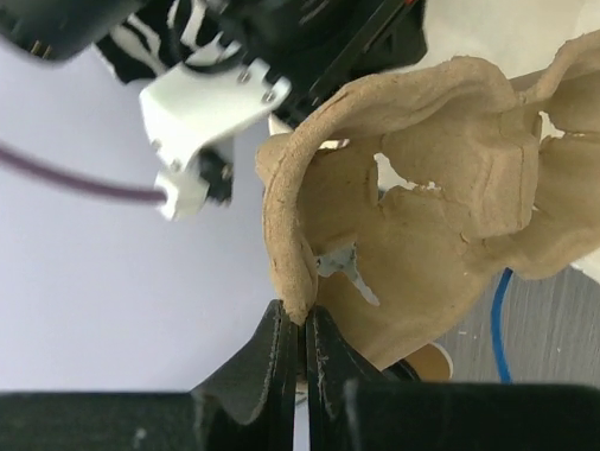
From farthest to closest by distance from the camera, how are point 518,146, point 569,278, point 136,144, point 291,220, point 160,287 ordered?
point 160,287 > point 136,144 > point 569,278 > point 518,146 > point 291,220

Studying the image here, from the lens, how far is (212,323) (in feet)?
2.60

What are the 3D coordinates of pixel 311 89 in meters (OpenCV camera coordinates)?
(0.005, -0.060, 0.209)

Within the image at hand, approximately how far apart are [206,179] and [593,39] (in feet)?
0.55

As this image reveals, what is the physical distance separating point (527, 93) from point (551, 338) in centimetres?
44.2

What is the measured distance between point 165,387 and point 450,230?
697mm

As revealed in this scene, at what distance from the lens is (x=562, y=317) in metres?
0.49

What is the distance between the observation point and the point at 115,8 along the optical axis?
0.17 m

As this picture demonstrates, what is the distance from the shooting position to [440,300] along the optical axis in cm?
17.4

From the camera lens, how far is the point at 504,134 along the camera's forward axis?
0.16 m

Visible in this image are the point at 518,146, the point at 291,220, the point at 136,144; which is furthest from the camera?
the point at 136,144

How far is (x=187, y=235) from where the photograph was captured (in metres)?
0.73

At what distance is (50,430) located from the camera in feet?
0.10

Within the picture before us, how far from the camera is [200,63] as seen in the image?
226 millimetres

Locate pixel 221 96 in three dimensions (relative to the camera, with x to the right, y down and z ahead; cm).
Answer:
(-3.6, -5.9, 21.9)

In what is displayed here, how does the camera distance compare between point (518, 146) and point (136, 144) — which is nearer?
point (518, 146)

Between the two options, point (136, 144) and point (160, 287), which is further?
point (160, 287)

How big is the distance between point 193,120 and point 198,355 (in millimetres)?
645

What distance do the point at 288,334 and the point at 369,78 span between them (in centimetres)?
6.6

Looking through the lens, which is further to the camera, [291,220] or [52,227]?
[52,227]

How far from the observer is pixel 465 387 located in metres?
0.03

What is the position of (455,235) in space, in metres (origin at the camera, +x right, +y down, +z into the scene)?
(0.060, 0.004, 0.178)

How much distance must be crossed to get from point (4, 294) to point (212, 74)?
511 millimetres
